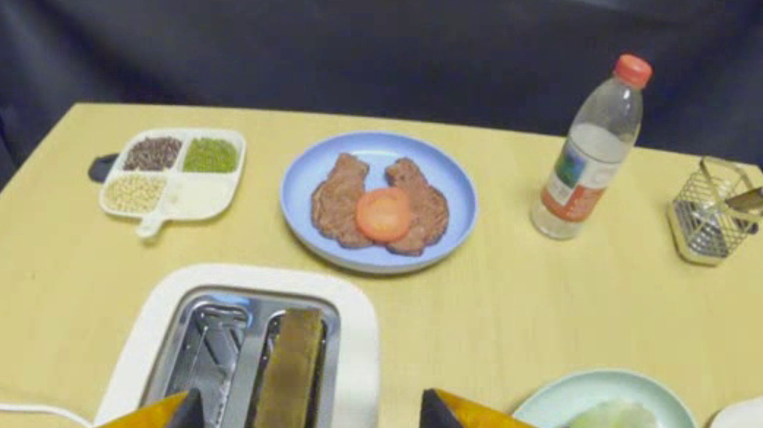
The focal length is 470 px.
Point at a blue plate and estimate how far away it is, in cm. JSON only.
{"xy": [379, 149], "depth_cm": 56.0}
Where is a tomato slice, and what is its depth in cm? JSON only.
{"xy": [385, 215], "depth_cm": 46.2}
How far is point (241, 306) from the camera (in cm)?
22.3
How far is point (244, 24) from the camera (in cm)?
65.0
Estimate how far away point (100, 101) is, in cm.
73.4
